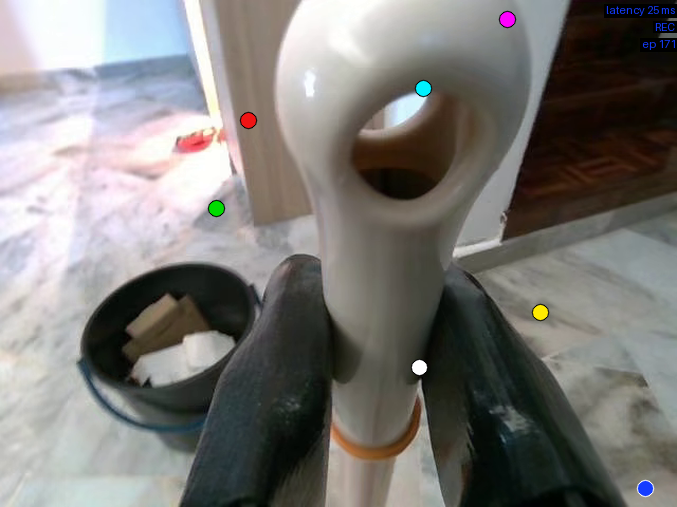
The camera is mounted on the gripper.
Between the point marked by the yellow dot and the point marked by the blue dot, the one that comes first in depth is the point marked by the blue dot.
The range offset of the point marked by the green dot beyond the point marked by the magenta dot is 1.391 meters.
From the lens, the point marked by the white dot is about 0.084 meters away.
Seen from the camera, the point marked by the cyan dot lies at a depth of 0.061 meters.
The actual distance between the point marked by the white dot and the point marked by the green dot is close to 1.447 meters.
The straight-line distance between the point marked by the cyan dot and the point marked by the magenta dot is 0.015 meters.
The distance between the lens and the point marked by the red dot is 1.152 meters.
